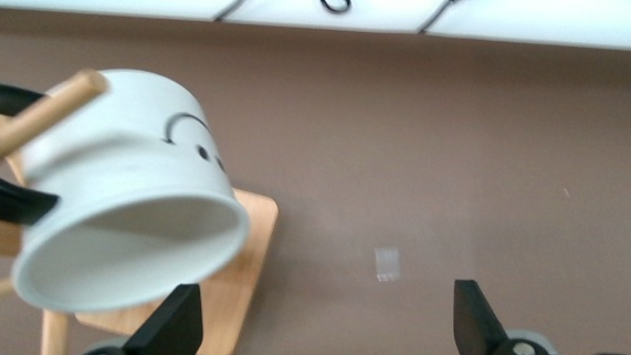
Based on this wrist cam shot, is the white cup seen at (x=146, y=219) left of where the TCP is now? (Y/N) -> Y.
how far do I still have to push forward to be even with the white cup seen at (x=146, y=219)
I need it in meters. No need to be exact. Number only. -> 0.07
